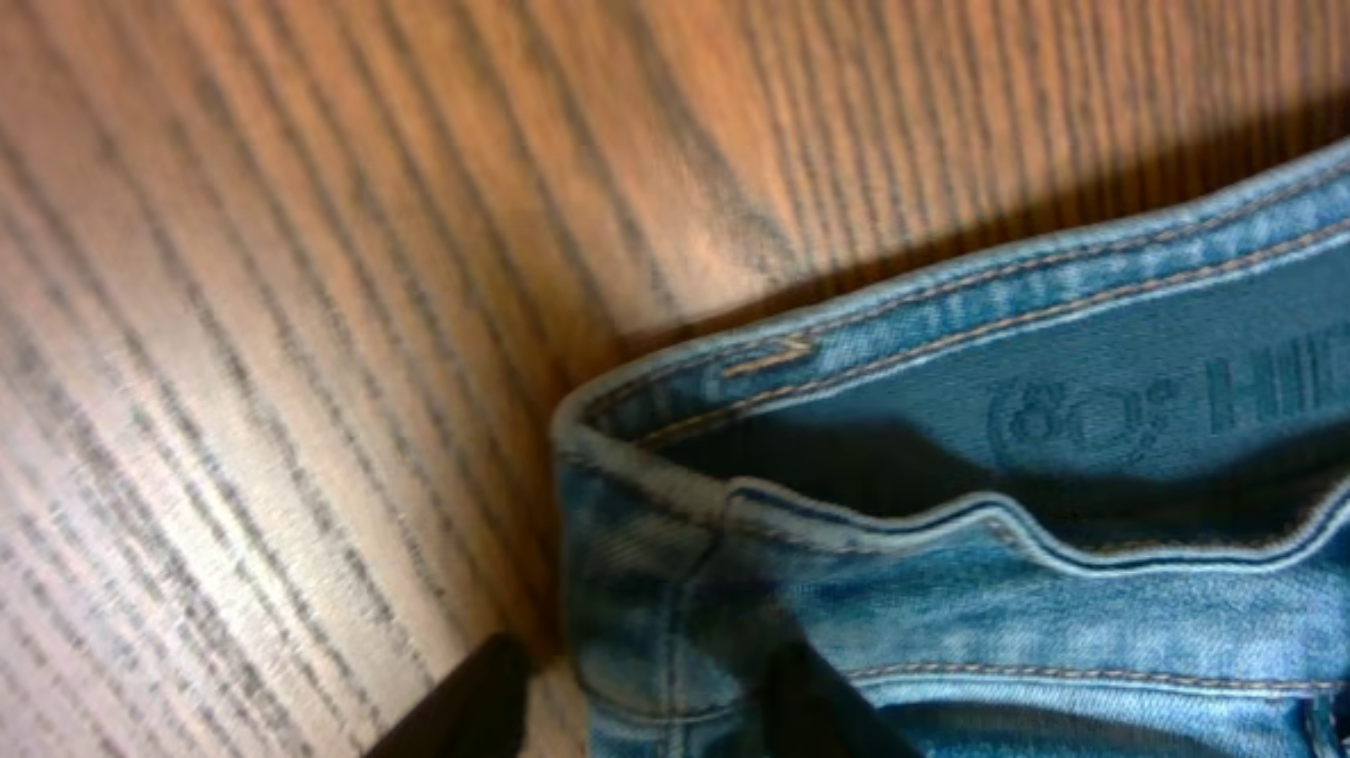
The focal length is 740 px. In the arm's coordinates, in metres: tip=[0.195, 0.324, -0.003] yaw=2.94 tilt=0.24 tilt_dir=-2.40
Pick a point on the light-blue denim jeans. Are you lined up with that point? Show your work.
Light-blue denim jeans: at (1002, 476)
Spot straight below the gripper: (645, 673)
Offset right in the image ≈ 0.046 m
Offset up in the image ≈ 0.025 m
Image right, in the arm's axes = (cos(yaw), sin(yaw)) = (cos(2.94), sin(2.94)) = (-0.980, 0.200)
Image up, in the arm's axes = (-sin(yaw), cos(yaw)) = (-0.200, -0.980)
Move = offset right × image right + offset up × image up = 0.046 × (-0.980, 0.200) + 0.025 × (-0.200, -0.980) = (-0.050, -0.015) m
New position = tip + move = (0.195, 0.324) + (-0.050, -0.015) = (0.145, 0.309) m
Length of the move = √((-0.050)² + (-0.015)²) = 0.052 m
Lined up (within 0.02 m)? 0.052 ≥ 0.02, so no
